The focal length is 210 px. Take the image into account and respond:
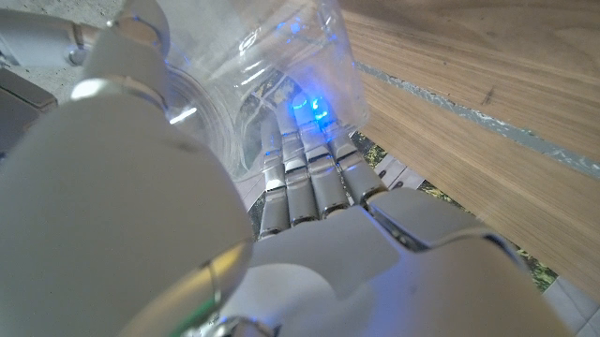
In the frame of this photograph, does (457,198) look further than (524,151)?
Yes

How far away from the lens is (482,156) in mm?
257

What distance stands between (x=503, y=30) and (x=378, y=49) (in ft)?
0.438

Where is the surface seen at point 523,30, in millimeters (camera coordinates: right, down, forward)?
(148, -85, 137)

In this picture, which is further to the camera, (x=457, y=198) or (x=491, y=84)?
(x=457, y=198)

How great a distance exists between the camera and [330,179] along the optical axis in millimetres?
108

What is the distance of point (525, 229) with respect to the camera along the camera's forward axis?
0.998 feet

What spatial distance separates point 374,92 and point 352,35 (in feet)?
0.325

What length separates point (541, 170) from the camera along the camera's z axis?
0.678 feet

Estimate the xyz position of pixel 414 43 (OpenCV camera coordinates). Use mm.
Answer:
(120, -120, 211)

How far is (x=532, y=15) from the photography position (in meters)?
0.128

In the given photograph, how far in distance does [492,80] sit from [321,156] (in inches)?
6.86

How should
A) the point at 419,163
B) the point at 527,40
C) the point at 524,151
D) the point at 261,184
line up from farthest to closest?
the point at 261,184 > the point at 419,163 > the point at 524,151 > the point at 527,40

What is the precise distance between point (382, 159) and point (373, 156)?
2.4 cm

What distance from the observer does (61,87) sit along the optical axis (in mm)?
590

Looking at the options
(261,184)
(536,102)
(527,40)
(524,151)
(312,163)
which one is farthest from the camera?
(261,184)

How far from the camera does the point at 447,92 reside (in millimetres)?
225

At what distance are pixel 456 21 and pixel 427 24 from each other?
2.4 cm

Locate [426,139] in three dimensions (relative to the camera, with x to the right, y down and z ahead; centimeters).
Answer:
(20.7, -4.9, 33.2)

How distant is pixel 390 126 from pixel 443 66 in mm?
199

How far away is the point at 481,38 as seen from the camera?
6.27 inches

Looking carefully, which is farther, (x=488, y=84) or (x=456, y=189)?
(x=456, y=189)

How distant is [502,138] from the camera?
0.697 ft
